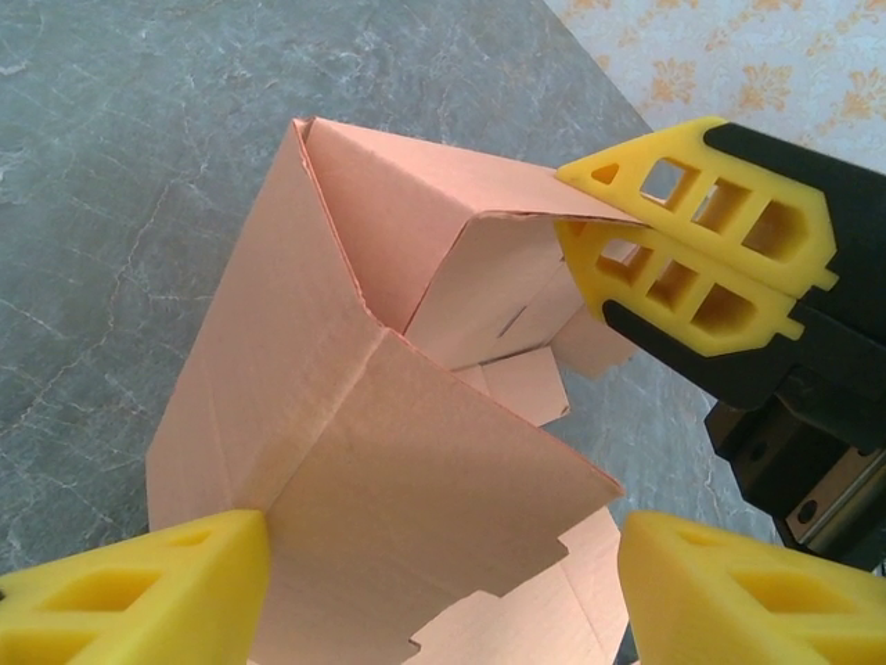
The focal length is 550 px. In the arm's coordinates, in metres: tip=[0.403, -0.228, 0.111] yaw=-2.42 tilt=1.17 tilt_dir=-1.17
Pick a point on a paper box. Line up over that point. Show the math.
Paper box: at (398, 301)
Spot straight below the gripper: (443, 535)
Error right in the image ≈ -0.027 m
Error up in the image ≈ 0.021 m
Image right, in the arm's axes = (cos(yaw), sin(yaw)) = (cos(-2.42), sin(-2.42)) = (-0.751, -0.661)
Image up, in the arm's axes = (-sin(yaw), cos(yaw)) = (0.661, -0.751)
Move = error right · image right + error up · image up = -0.027 · (-0.751, -0.661) + 0.021 · (0.661, -0.751) = (0.034, 0.002) m
Target = tip + move = (0.403, -0.228) + (0.034, 0.002) = (0.437, -0.226) m
Length of the move = √(0.034² + 0.002²) = 0.034 m
Lined up before the move (within 0.02 m)? 0.034 ≥ 0.02, so no
